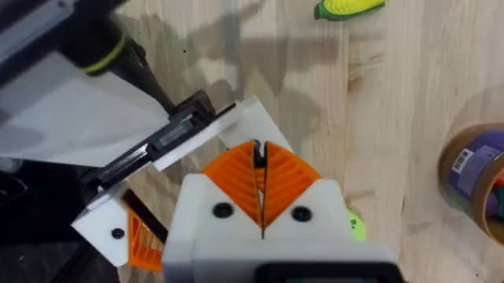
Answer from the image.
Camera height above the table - 38.1 cm.
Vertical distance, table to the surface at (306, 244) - 31.1 cm.
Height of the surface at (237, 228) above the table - 30.0 cm.
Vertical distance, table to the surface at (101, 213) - 18.5 cm.
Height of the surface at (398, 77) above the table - 0.0 cm.
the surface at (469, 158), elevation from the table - 5.1 cm.
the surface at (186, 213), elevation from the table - 29.0 cm.
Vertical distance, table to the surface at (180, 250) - 30.8 cm.
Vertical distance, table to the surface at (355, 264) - 31.8 cm.
